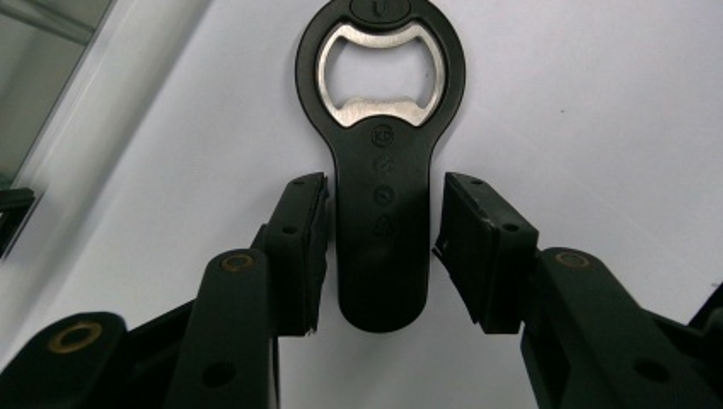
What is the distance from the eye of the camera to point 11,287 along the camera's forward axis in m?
0.11

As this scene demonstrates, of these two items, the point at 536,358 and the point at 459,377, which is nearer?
the point at 536,358

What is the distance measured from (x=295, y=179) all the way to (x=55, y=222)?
0.07 metres

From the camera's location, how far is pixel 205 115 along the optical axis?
0.345ft

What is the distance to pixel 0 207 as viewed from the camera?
0.10 m

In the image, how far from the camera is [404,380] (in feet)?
0.40

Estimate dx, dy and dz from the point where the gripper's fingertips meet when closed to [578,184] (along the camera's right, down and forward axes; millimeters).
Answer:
(57, -8, 2)

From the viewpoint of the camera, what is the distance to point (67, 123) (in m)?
0.10

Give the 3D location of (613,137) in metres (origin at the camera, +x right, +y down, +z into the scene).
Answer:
(0.077, -0.021, 0.112)

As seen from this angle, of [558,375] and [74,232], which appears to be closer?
[558,375]

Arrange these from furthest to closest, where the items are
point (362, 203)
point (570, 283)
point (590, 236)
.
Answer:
point (590, 236)
point (362, 203)
point (570, 283)

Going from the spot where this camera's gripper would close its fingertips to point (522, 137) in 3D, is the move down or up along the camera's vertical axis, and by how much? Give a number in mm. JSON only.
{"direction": "up", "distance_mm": 22}

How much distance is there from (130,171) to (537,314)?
111mm

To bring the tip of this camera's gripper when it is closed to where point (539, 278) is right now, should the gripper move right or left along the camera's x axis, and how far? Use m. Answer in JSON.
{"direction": "right", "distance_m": 0.024}

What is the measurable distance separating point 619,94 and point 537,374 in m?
0.09

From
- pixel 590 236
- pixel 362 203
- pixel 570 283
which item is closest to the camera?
pixel 570 283

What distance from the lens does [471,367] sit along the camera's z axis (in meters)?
0.12

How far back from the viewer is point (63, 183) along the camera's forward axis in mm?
106

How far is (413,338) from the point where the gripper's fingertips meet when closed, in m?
0.04

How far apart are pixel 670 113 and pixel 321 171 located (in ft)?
0.35

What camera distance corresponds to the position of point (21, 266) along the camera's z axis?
0.11m

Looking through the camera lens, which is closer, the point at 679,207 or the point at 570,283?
the point at 570,283

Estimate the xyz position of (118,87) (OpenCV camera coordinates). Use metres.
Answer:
(-0.068, -0.033, 0.103)

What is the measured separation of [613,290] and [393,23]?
0.08m

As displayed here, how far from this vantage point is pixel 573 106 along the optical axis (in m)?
0.11

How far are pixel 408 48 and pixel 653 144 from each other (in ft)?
0.27

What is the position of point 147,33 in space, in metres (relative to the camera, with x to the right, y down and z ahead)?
(-0.059, -0.047, 0.101)
